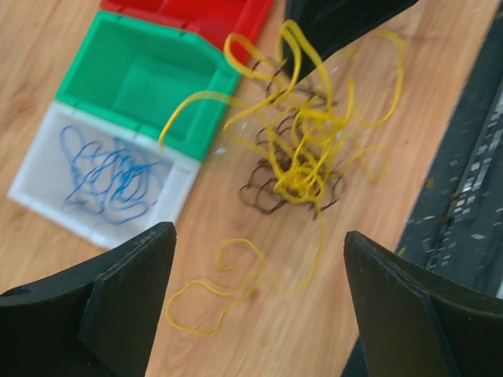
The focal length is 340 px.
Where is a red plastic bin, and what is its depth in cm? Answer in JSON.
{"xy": [213, 19], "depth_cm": 45.0}
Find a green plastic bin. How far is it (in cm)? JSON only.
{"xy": [146, 63], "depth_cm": 46.1}
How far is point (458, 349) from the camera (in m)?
0.06
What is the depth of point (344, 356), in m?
0.34
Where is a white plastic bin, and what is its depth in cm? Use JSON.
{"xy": [107, 184], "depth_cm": 43.4}
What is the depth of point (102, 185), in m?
0.43
